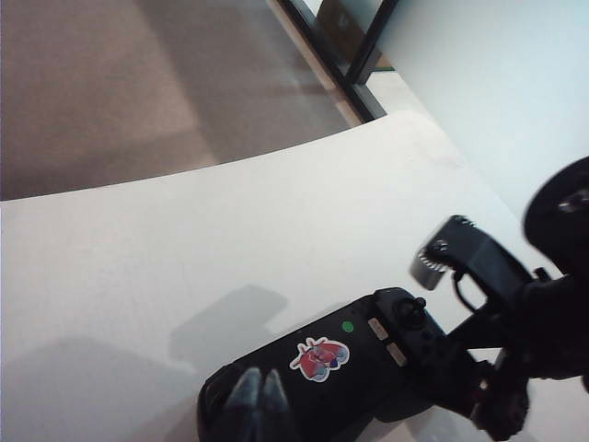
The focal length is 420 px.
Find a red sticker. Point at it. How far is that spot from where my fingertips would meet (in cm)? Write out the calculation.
Where the fingertips would meet: at (261, 389), depth: about 9.5 cm
Red sticker: at (319, 356), depth: about 33.3 cm
Forward = object depth - fingertip depth = 33.3 - 9.5 = 23.8 cm
Right of the fingertips: about 2.3 cm
Down from the fingertips: about 6.9 cm
Straight-line distance = sqrt(forward^2 + right^2 + down^2) = sqrt(23.8^2 + 2.3^2 + 6.9^2) = 24.9 cm
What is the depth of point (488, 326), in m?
0.310
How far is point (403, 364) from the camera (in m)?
0.348
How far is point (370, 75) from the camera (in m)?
1.865
